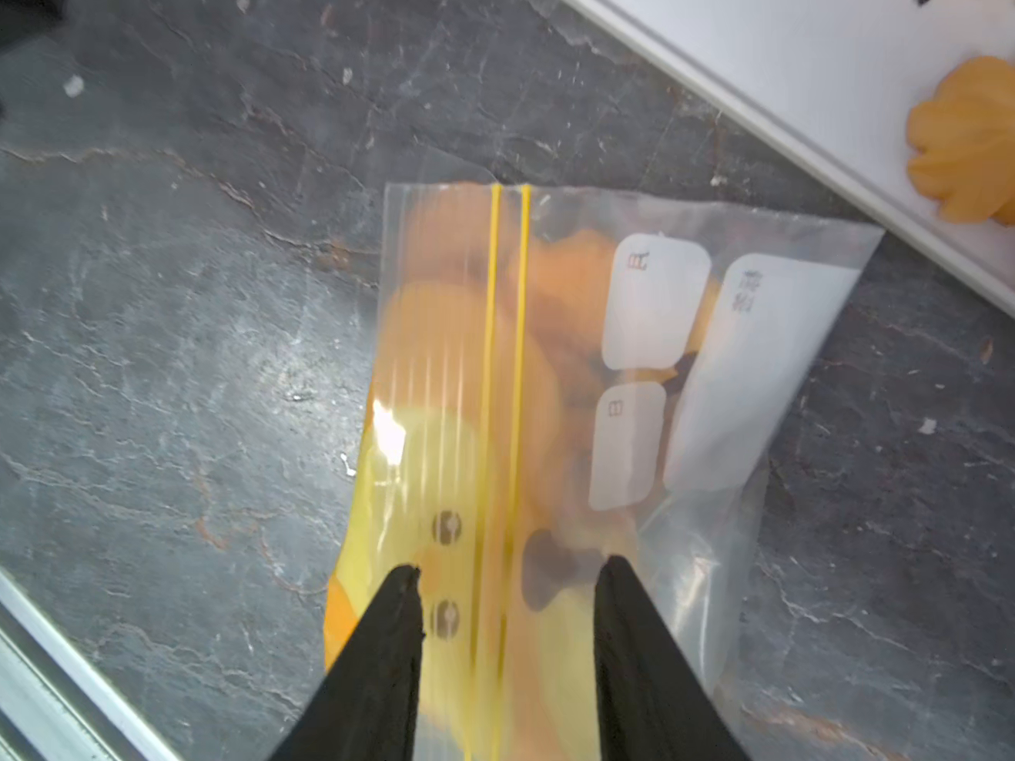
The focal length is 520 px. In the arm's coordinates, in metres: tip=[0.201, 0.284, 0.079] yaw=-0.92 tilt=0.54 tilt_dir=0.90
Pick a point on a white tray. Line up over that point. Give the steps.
White tray: pixel (778, 13)
Spot straight below the gripper: (536, 495)
Offset right in the picture ≈ 0.072 m
Offset up in the picture ≈ 0.136 m
Picture right, in the arm's axes = (cos(yaw), sin(yaw)) = (cos(-0.92), sin(-0.92)) = (0.606, -0.796)
Picture up, in the arm's axes = (-sin(yaw), cos(yaw)) = (0.796, 0.606)
Move = offset right · picture right + offset up · picture up = 0.072 · (0.606, -0.796) + 0.136 · (0.796, 0.606) = (0.152, 0.025) m
Goal = tip + move = (0.201, 0.284) + (0.152, 0.025) = (0.353, 0.309) m
Distance to move = √(0.152² + 0.025²) = 0.154 m
Lined up to begin with (within 0.02 m)? 0.154 ≥ 0.02, so no
